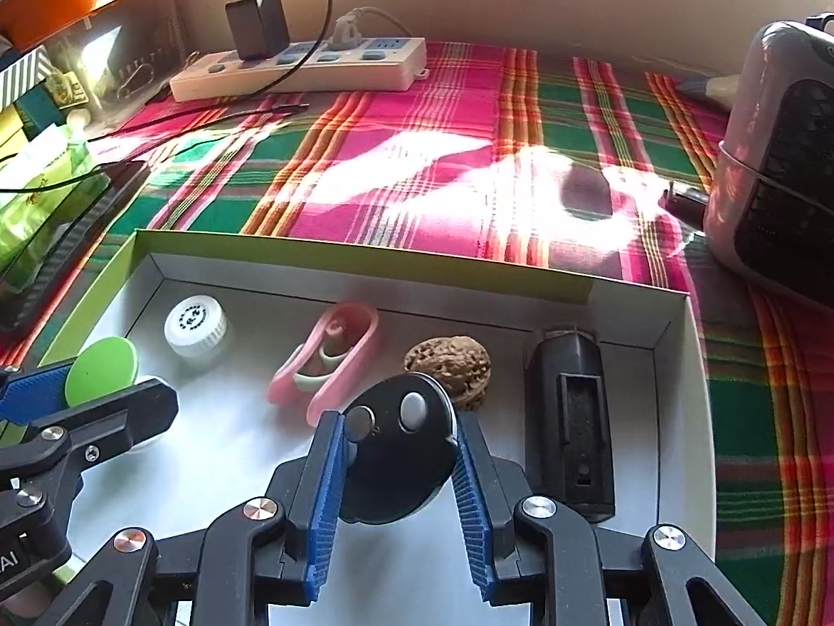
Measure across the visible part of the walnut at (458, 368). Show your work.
Physical span ≈ 2.6 cm
Edge pixels: (422, 342), (486, 388)
Apparent span = √((486 − 422)² + (388 − 342)²) = 79 px
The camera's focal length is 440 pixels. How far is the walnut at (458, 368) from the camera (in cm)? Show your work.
Depth = focal length × physical span ÷ apparent span = 440 × 2.6 ÷ 79 = 14.5 cm
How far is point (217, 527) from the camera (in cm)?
7.1
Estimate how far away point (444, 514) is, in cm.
13.0
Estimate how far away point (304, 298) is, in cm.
18.9
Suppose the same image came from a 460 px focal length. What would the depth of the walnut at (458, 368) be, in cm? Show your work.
Depth = focal length × physical span ÷ apparent span = 460 × 2.6 ÷ 79 = 15.1 cm
